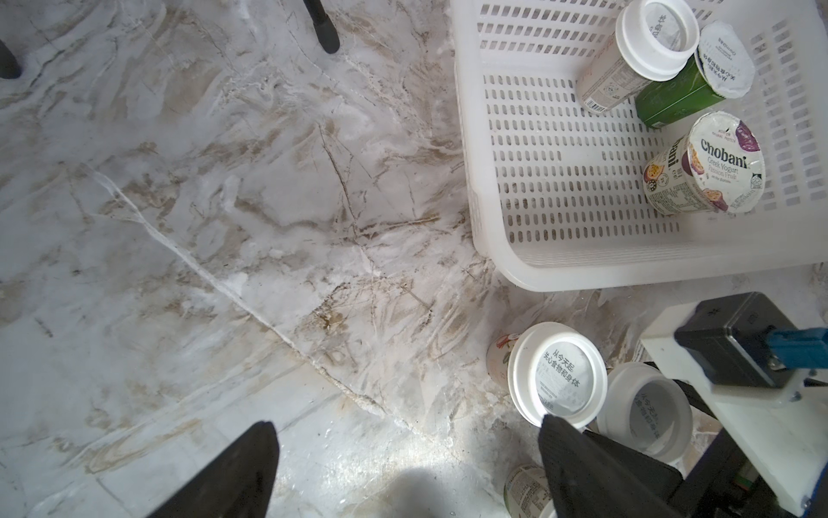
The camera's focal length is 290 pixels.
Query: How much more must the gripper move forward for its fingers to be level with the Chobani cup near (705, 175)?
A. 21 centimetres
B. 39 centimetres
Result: A.
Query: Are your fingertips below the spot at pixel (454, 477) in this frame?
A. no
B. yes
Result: A.
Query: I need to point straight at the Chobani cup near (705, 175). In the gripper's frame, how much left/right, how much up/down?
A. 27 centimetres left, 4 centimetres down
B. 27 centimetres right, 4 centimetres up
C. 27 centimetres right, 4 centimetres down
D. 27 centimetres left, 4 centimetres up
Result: B.
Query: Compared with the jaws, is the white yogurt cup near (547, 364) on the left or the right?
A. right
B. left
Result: A.
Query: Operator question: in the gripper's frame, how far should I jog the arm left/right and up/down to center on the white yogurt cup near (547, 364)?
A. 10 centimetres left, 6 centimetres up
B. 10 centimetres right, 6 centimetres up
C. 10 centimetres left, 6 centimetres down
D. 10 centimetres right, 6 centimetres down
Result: D.
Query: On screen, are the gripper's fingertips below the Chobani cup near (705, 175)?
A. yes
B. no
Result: A.
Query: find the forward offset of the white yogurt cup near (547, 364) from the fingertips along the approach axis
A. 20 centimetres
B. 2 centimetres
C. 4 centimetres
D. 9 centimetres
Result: D.
